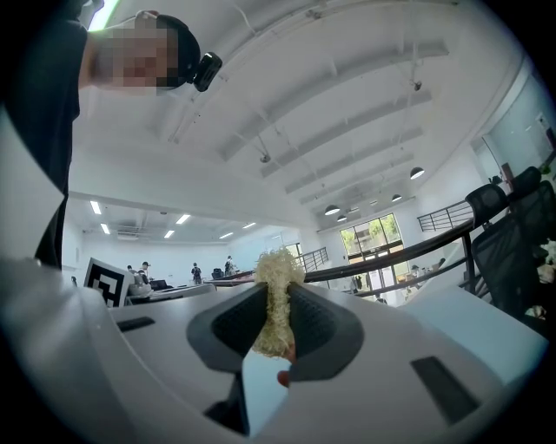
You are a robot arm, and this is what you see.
the point at column 366, row 191 depth (feet): 18
estimated depth of the point at column 239, row 144 (feet): 8
the point at column 197, row 164 range from camera (feet): 8
depth reading for the point at column 222, row 134 (feet): 7
the point at column 381, row 117 behind the sponge at column 279, row 291 (depth) (feet): 7
viewer distance to the point at column 351, row 195 (feet): 19
